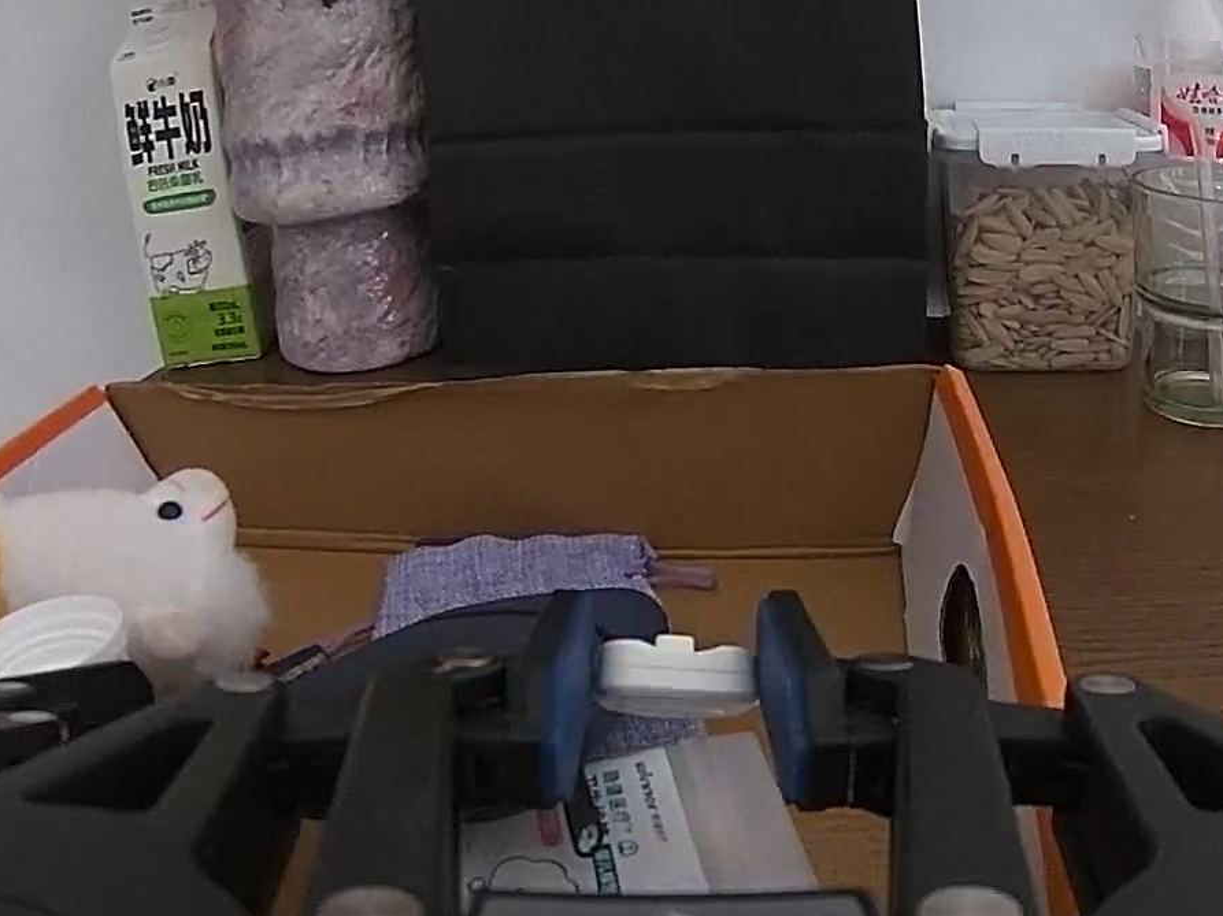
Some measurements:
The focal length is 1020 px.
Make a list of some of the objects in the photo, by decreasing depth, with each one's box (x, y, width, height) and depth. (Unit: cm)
- flower vase: [273, 207, 167, 167]; 56.3 cm
- clear plastic food container: [931, 104, 233, 267]; 46.4 cm
- gray fabric pouch: [374, 534, 341, 225]; 32.2 cm

